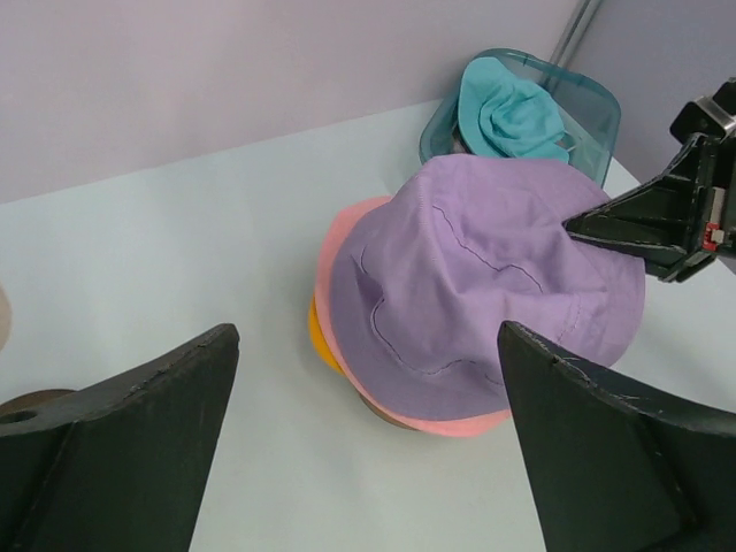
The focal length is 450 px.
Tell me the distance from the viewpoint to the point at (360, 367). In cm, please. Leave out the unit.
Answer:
36.5
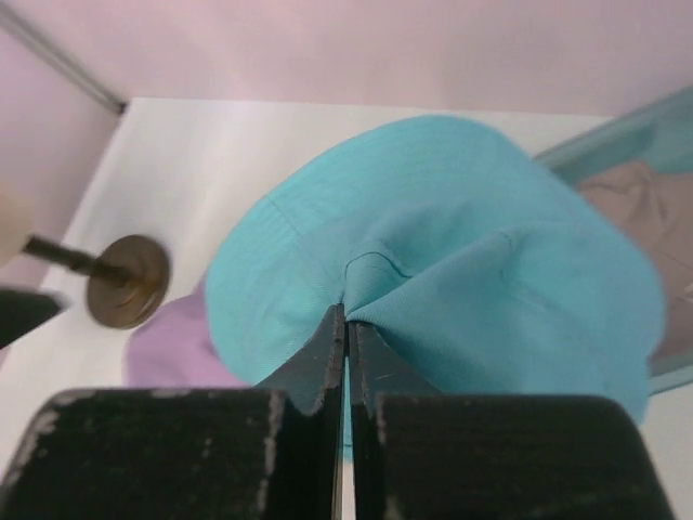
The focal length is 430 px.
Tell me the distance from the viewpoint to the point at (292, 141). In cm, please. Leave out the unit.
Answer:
68.7
